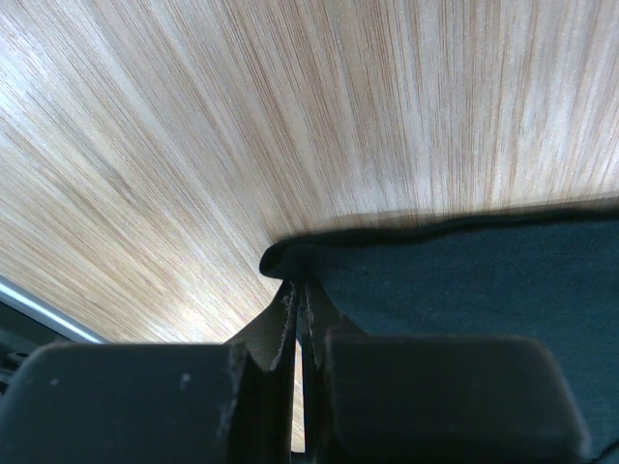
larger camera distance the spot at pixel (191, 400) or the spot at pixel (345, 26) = the spot at pixel (345, 26)
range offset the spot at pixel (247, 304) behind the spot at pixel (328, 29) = 9 cm
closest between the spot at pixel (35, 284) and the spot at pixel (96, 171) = the spot at pixel (96, 171)
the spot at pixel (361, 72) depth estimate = 8 cm
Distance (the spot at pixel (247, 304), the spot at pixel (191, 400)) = 14 cm
